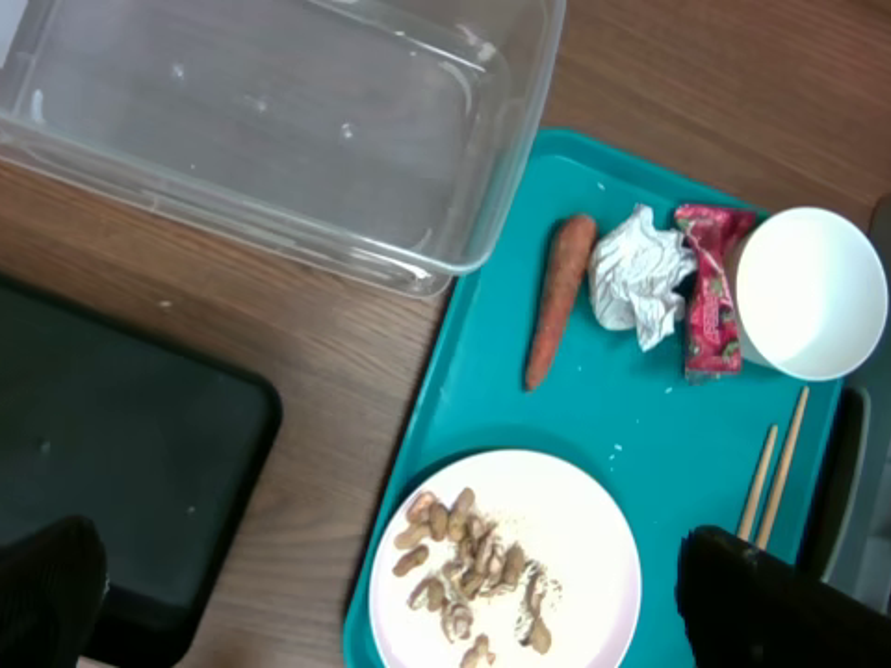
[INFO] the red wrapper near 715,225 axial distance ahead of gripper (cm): 34
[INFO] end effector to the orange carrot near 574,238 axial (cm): 33
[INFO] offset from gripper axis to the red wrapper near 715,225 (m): right 0.23 and down 0.04
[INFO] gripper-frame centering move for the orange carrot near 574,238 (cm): right 12 and down 5
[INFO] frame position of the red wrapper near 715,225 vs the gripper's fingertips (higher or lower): higher
